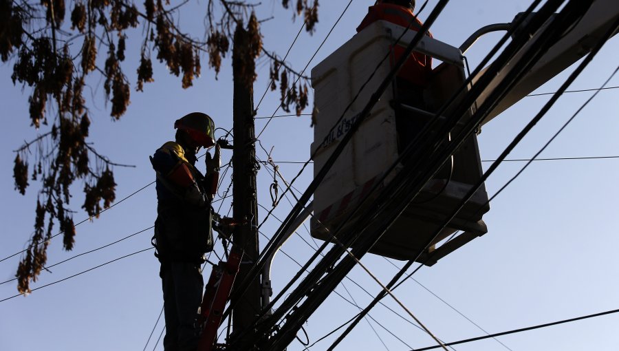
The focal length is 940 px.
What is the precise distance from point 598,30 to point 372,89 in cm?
171

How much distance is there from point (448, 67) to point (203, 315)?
9.39 feet

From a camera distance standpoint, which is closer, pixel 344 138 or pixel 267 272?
pixel 344 138

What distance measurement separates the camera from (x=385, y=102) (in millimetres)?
7117

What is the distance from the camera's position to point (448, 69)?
7.67 m

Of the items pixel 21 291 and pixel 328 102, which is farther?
pixel 328 102

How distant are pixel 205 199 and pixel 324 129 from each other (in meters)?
1.14

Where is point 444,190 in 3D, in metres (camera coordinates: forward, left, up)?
(6.84, -0.99, -0.11)

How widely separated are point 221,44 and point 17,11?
980 millimetres

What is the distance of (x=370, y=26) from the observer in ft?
24.6

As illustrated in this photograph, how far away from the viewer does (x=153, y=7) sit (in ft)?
14.6

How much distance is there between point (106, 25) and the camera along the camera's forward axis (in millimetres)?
4539

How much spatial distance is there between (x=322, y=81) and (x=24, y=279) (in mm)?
3807

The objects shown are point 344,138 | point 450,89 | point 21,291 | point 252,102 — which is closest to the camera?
point 21,291

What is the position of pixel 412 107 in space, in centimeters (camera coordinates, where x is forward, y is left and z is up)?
(724, -79, 53)

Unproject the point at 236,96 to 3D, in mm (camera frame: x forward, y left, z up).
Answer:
(9648, 747, 818)

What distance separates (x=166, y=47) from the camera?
4.47 m

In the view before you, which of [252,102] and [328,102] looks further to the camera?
[252,102]

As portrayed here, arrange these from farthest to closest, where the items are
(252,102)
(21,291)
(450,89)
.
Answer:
(252,102), (450,89), (21,291)

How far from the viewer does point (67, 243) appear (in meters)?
4.53

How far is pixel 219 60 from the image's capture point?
4.44 metres

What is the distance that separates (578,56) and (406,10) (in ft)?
5.19

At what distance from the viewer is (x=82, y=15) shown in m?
4.43
